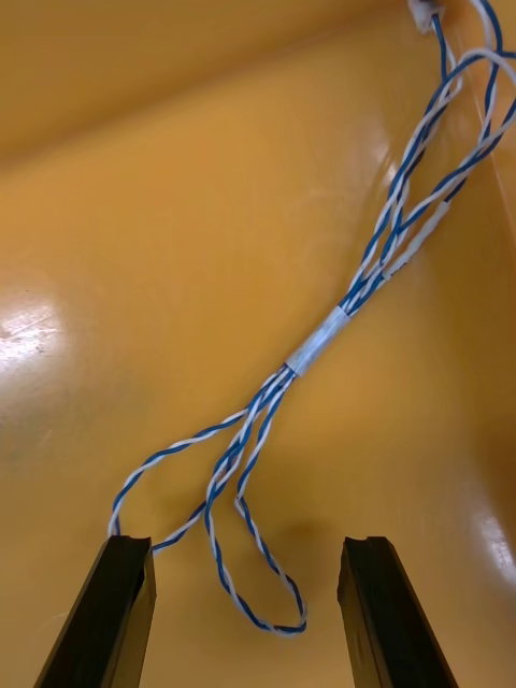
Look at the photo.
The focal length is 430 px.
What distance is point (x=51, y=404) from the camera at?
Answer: ~112 mm
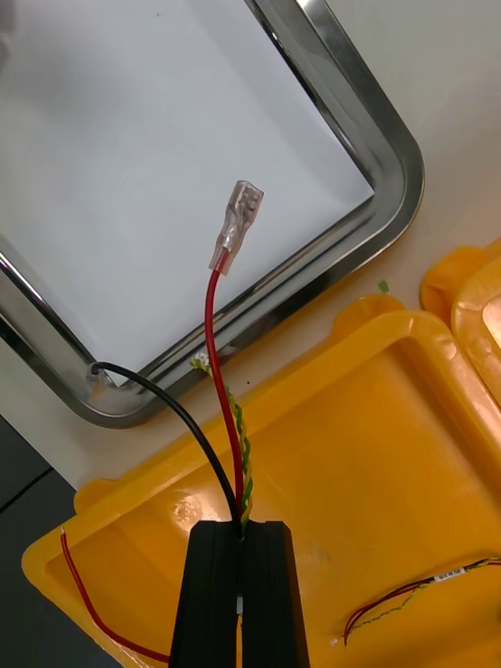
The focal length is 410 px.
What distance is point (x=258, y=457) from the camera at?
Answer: ~305 mm
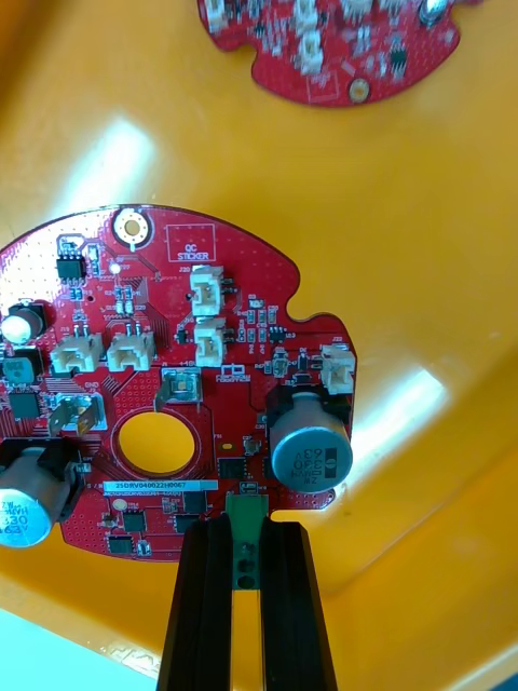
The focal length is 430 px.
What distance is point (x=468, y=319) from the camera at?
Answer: ~178 mm
